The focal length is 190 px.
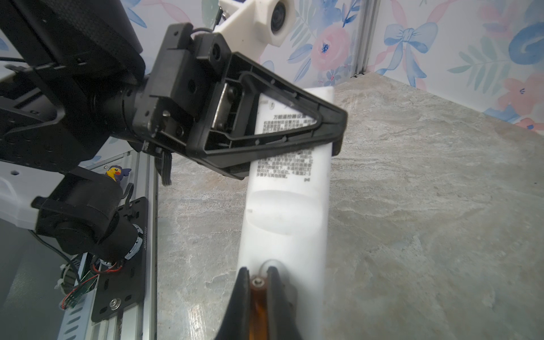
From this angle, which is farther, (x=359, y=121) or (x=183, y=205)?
(x=359, y=121)

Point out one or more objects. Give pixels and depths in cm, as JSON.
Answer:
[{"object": "battery", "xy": [258, 309], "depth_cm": 7.9}]

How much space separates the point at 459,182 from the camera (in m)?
0.312

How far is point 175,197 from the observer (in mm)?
406

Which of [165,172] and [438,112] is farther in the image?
[438,112]

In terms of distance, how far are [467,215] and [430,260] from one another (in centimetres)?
9.7

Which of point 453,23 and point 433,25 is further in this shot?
point 433,25

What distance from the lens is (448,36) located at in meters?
0.442

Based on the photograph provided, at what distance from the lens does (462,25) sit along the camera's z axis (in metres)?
0.415

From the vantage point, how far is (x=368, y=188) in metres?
0.334

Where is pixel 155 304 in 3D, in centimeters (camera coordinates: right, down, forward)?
(-14.6, 18.2, 27.5)

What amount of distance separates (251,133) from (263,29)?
82 millimetres

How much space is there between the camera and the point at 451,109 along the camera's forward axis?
43.1 centimetres

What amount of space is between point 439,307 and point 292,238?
0.248 meters

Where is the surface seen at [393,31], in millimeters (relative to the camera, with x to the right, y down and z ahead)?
(391, -373, 545)

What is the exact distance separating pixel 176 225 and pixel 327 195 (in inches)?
12.90

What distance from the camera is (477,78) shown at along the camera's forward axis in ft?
1.376

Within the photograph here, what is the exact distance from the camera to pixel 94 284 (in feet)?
1.004
